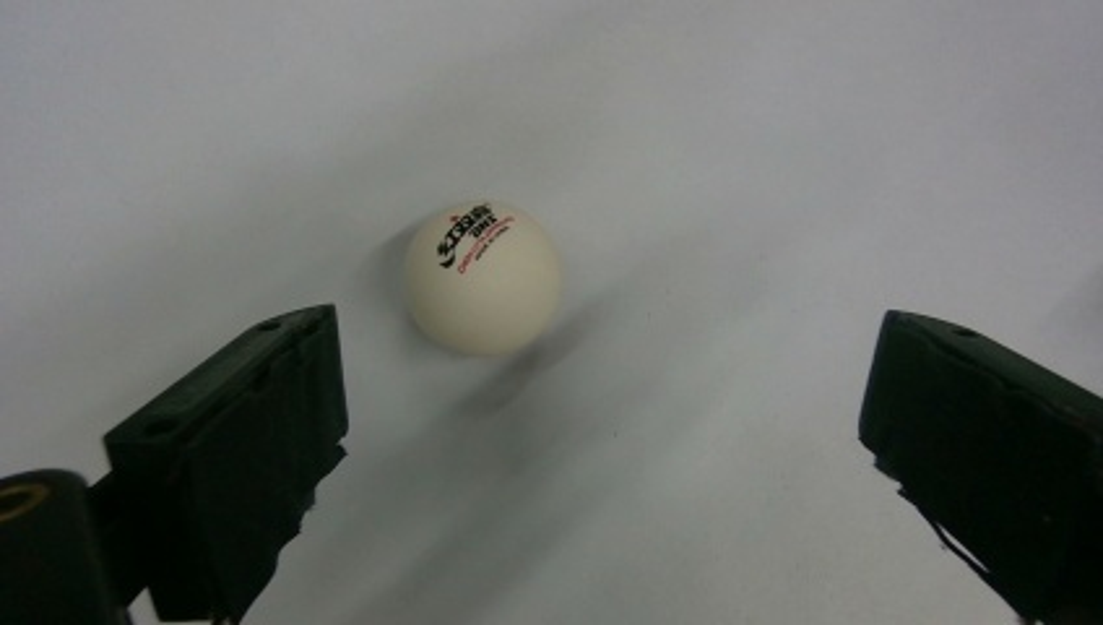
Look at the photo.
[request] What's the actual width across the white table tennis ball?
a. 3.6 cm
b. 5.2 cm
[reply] a
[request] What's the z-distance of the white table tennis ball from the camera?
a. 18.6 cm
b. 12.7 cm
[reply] b
